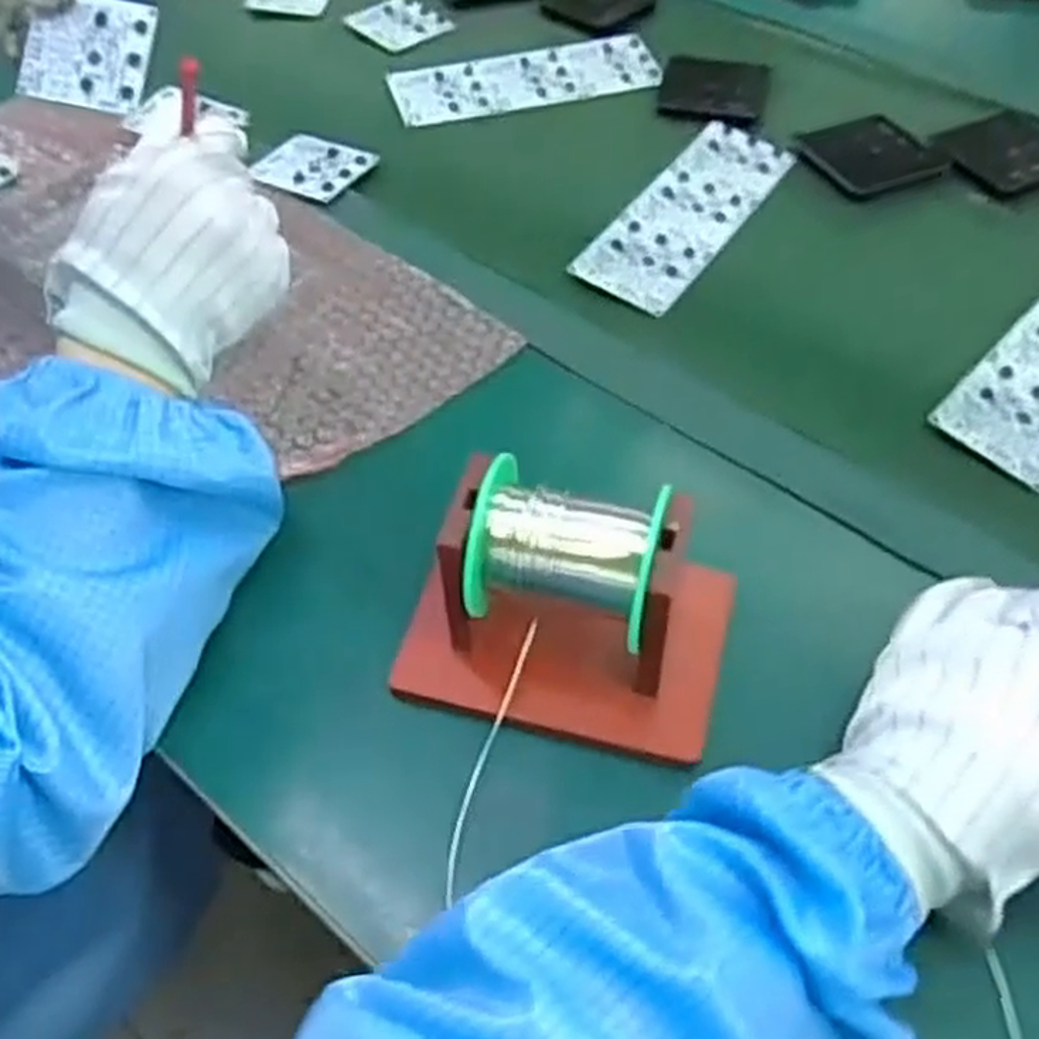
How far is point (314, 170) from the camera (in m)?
0.721
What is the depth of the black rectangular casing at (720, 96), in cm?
79.6
